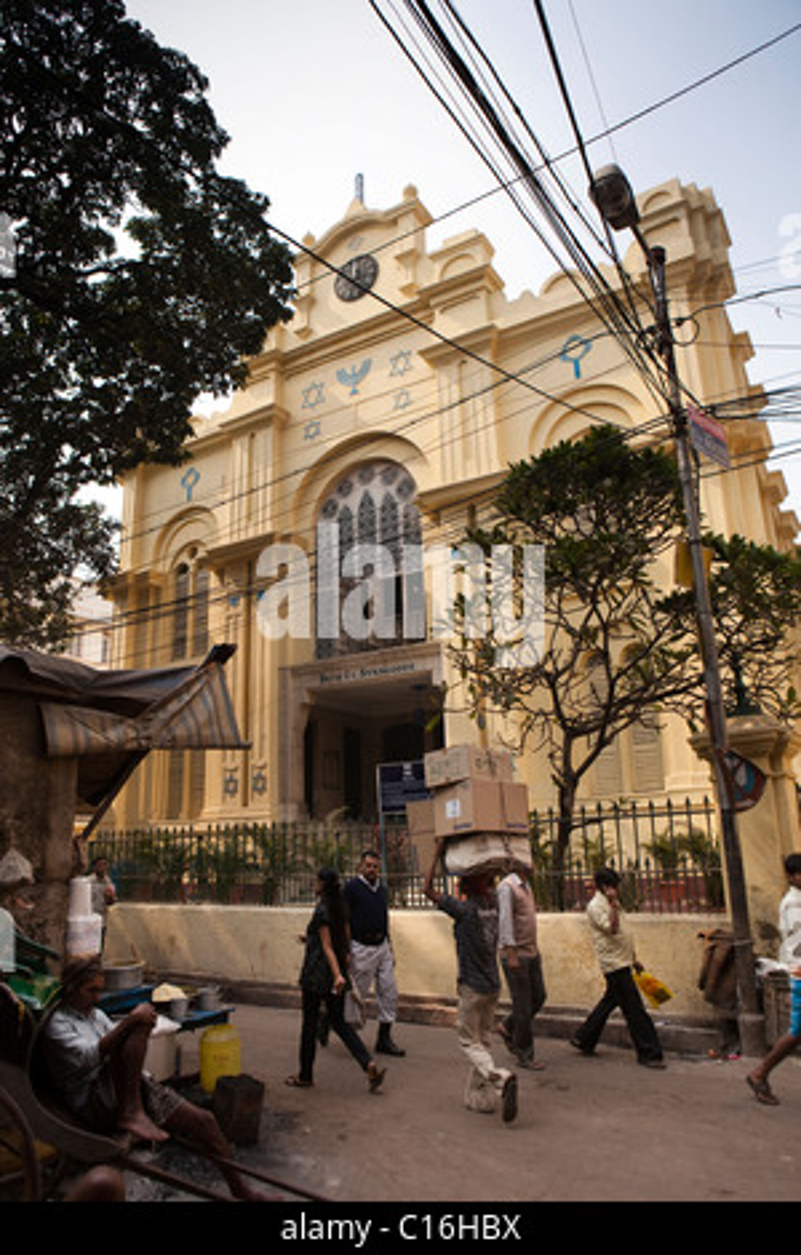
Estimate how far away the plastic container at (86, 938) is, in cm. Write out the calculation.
Endpoints: (84, 916), (84, 958)
Real size ~ 29.0 cm
Size in pixels = 958 - 916 = 42 px
Focal length ~ 810 px
Distance from the camera = focal length * real size / size in pixels = 810 * 29.0 / 42 = 559.3 cm
